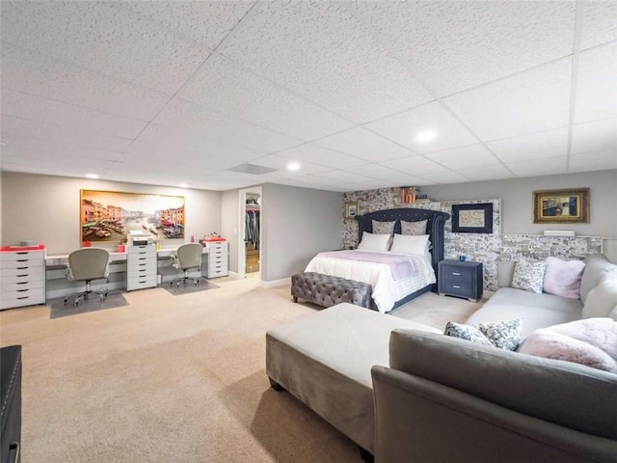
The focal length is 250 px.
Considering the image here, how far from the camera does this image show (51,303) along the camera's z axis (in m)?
4.14

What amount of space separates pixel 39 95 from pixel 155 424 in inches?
88.9

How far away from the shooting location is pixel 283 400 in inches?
75.3

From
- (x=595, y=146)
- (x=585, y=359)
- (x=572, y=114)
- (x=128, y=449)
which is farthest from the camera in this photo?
(x=595, y=146)

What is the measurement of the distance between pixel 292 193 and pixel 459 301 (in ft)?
12.6

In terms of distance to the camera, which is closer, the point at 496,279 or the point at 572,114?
the point at 572,114

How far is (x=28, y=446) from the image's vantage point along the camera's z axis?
151 cm

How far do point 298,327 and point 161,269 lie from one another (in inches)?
188

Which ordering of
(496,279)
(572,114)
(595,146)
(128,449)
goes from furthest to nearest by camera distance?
(496,279) → (595,146) → (572,114) → (128,449)

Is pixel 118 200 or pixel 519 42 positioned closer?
pixel 519 42

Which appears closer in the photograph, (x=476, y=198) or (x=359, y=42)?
(x=359, y=42)

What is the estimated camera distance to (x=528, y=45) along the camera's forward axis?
1.13 m

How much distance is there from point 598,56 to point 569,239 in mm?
3843

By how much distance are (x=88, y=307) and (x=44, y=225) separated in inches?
70.9

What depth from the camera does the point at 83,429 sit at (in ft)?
5.36

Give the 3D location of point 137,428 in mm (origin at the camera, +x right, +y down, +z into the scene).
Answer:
(-1121, 1292, 1644)

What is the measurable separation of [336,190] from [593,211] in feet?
14.6

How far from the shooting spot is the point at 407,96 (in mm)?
1616

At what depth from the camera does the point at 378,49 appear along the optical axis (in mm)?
1176

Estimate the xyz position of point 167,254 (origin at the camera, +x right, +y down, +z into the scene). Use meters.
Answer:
(-3.01, 0.48, 5.34)

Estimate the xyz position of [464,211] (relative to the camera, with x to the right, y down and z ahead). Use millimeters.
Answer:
(3004, -381, 4840)

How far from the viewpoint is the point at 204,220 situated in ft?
21.1

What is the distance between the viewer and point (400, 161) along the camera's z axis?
10.8ft
